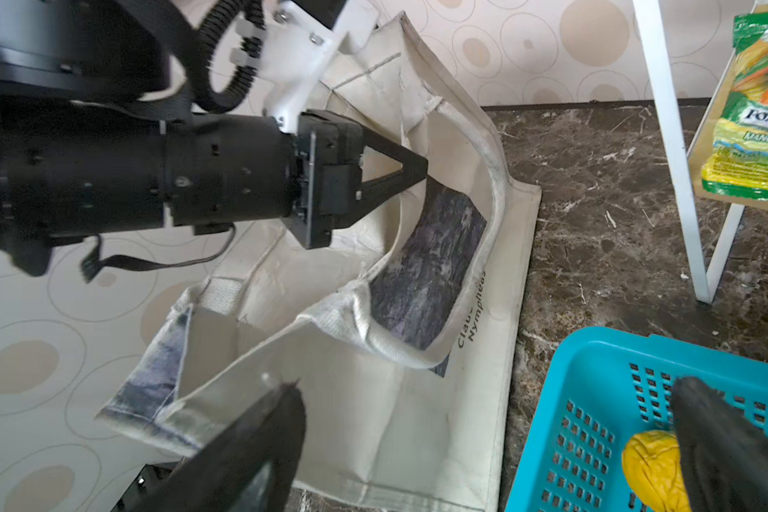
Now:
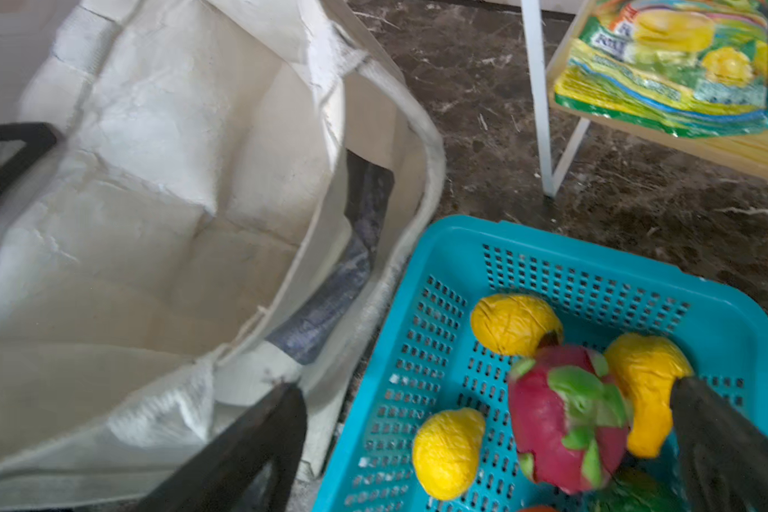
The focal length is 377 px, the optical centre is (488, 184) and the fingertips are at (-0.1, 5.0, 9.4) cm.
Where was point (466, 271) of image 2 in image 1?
[612, 396]
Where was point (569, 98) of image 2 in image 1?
[723, 184]
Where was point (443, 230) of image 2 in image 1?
[580, 343]
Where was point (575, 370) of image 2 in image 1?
out of view
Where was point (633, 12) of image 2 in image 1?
out of view
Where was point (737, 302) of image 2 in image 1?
out of view
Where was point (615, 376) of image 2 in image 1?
out of view
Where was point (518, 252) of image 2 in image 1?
[678, 376]
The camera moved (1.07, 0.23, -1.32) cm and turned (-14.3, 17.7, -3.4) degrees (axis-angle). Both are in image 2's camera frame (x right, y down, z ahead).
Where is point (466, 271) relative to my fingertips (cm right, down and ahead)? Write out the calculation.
Same point in image 1: (612, 396)
Lens distortion: small
Corrected for the turn = (612, 396) rotated by (14.3, -17.7, 3.4) degrees = (477, 281)
Shift in x = 477 - 466 = 11 px
Pixels from centre = 477 - 488 = -11 px
Depth = (focal length * move right - pixels from centre * move ahead) / shift = (377 * 1.07 - (-11) * (-1.32)) / 11 = (403.39 - 14.52) / 11 = 388.87 / 11 = 35.4 cm
Right of the camera ~ -2.0 cm
Down from the camera ~ 7.6 cm
From the fingertips = (right, down, depth) - fingertips = (-2.0, 7.6, 35.4) - (-0.1, 5.0, 9.4) = (-1.9, 2.6, 26.0) cm
Between the fingers? no
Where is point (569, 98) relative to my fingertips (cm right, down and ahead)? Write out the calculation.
Same point in image 1: (723, 184)
Lens distortion: small
Corrected for the turn = (723, 184) rotated by (14.3, -17.7, 3.4) degrees = (589, 103)
Shift in x = 589 - 569 = 20 px
Pixels from centre = 589 - 488 = 101 px
Depth = (focal length * move right - pixels from centre * move ahead) / shift = (377 * 1.07 - 101 * (-1.32)) / 20 = (403.39 - (-133.32)) / 20 = 536.71 / 20 = 26.8 cm
Right of the camera ~ 5.8 cm
Down from the camera ~ -5.7 cm
From the fingertips = (right, down, depth) - fingertips = (5.8, -5.7, 26.8) - (-0.1, 5.0, 9.4) = (5.9, -10.7, 17.4) cm
Between the fingers? no
